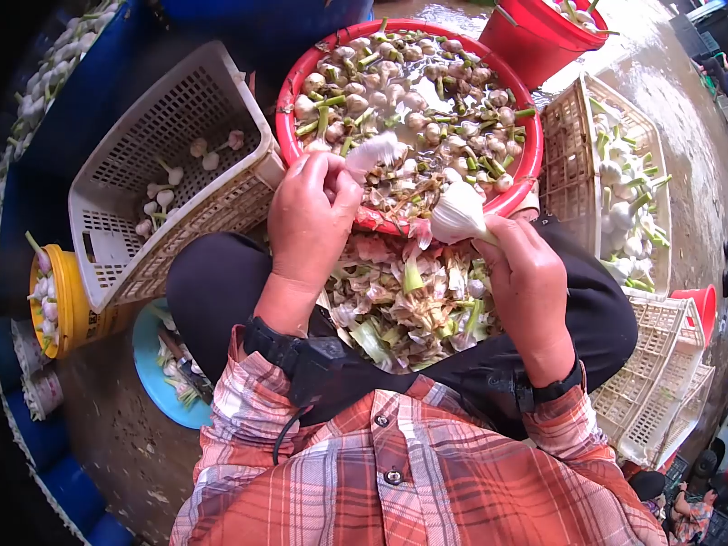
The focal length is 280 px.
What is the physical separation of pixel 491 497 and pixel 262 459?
0.20 meters

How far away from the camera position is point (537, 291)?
200mm

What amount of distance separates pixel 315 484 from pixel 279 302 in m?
0.15

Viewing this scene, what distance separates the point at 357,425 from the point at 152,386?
0.72 meters

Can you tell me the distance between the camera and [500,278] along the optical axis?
0.24 m

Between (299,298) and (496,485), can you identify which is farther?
(299,298)

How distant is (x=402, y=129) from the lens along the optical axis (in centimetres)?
53.6

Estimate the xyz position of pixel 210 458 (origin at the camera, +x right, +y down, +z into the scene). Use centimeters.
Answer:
(-15.2, 17.3, 19.4)

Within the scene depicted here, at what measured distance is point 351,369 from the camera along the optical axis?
1.219ft

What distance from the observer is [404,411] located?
0.864 feet

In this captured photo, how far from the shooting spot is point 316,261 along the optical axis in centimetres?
23.3

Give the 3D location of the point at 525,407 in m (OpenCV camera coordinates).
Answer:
(0.159, 0.136, 0.224)

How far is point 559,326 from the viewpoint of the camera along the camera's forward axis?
20.8 centimetres

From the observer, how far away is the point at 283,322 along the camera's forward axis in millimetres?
230

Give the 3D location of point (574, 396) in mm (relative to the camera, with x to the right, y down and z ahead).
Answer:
(201, 121, 196)

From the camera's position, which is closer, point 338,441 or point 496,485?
point 496,485

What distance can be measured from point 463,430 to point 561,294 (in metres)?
0.15

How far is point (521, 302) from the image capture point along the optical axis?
0.687ft

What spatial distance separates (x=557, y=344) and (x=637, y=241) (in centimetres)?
46.6

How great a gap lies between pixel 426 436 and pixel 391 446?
0.131 ft
